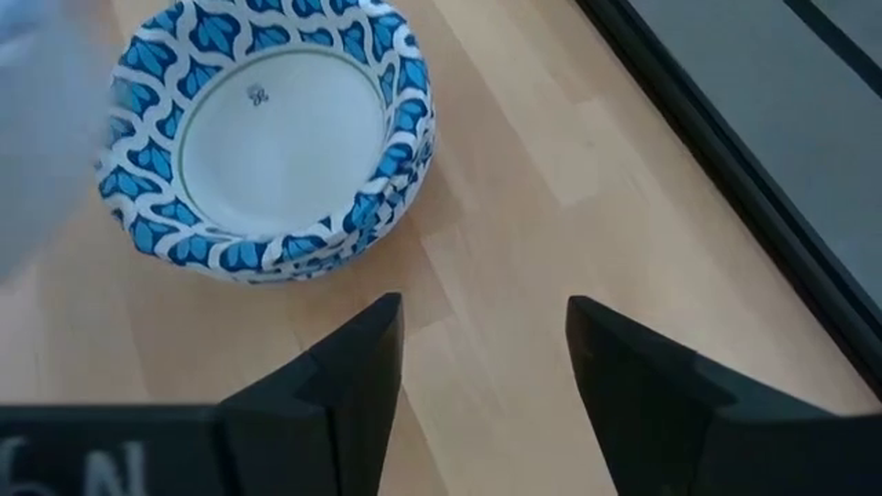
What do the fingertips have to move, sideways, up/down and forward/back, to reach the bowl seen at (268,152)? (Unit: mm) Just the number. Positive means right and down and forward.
[-118, -15, +182]

